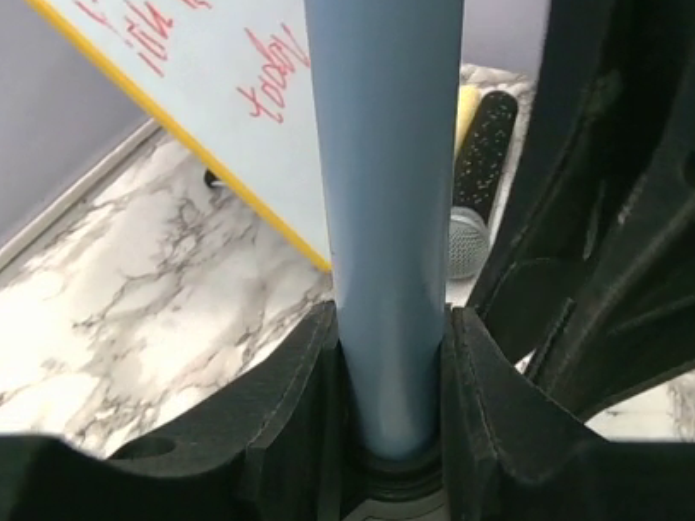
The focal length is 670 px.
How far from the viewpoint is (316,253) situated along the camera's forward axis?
1.561 feet

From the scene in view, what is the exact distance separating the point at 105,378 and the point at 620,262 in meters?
0.396

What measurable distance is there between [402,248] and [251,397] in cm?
3.0

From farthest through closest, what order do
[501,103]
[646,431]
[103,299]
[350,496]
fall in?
[501,103]
[103,299]
[646,431]
[350,496]

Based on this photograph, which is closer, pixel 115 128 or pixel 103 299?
pixel 103 299

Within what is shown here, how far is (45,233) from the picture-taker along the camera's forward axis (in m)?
0.579

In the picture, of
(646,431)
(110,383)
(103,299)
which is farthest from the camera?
(103,299)

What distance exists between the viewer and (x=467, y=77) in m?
0.716

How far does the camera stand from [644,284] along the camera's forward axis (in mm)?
157

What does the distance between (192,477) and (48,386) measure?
460mm

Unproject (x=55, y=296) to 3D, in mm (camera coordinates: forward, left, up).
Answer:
(526, 216, -26)

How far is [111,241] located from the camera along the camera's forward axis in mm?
563

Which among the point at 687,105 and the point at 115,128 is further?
the point at 115,128

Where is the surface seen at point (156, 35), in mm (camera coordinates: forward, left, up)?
(427, 118, 141)

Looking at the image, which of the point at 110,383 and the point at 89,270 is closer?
the point at 110,383

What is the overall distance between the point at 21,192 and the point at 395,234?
56.8cm

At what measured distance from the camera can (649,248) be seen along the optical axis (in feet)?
0.490

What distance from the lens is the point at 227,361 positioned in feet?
1.550

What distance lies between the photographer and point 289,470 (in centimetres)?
8.5

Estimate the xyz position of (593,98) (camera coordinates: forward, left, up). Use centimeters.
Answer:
(16.7, -6.4, 4.2)

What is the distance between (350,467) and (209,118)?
344 mm

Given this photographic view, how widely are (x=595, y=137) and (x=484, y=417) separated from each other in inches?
4.56

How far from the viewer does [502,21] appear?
2.363 ft
